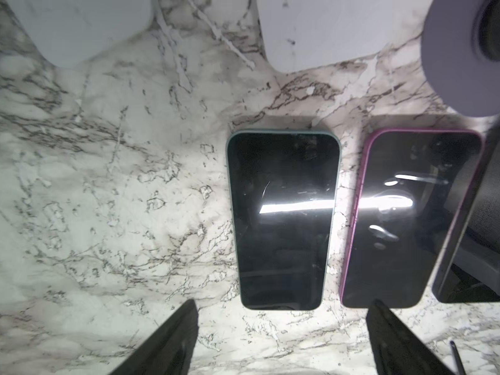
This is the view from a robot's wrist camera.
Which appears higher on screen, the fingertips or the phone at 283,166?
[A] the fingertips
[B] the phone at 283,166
[B]

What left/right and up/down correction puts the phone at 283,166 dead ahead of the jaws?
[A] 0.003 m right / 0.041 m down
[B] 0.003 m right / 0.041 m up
[B]

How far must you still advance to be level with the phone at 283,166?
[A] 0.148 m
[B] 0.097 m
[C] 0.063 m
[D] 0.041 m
[C]

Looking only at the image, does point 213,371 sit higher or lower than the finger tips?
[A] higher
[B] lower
[B]

